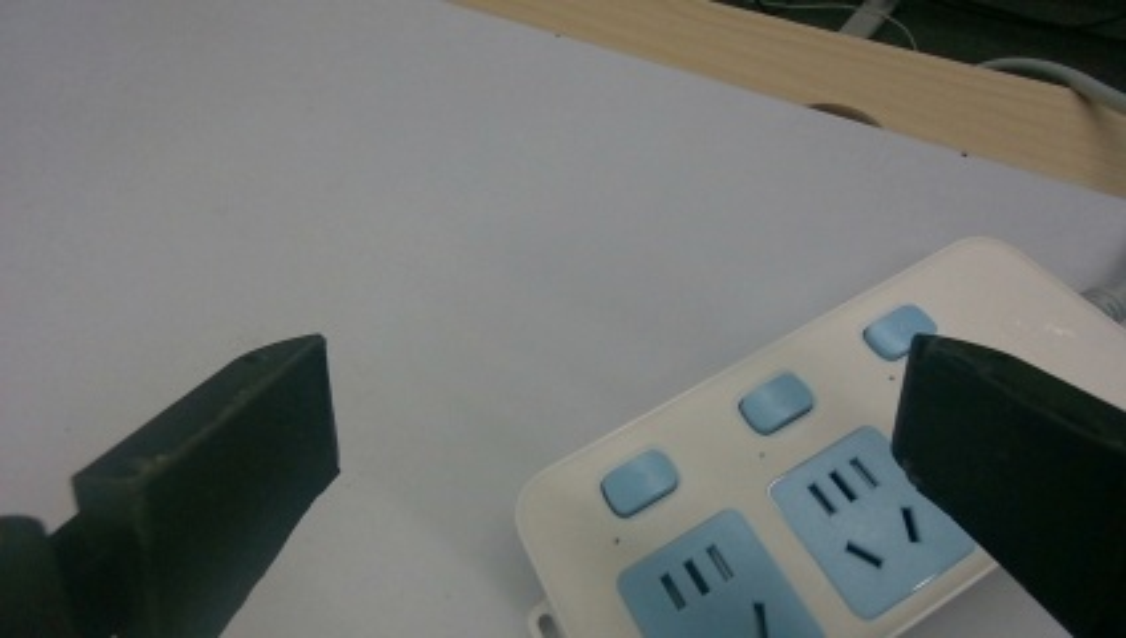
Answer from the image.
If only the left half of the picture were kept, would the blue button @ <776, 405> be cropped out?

Yes

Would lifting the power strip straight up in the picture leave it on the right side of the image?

Yes

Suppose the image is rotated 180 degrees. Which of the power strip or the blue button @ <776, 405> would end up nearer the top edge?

The power strip

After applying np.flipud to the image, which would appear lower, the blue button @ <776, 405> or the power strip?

The blue button

